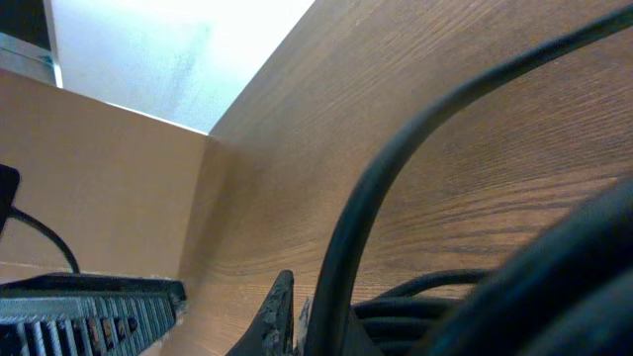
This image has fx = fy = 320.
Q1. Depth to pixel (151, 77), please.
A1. 0.719 m.

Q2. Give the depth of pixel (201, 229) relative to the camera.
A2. 0.728 m.

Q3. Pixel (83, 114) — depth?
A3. 0.765 m.

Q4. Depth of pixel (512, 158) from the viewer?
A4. 0.182 m.

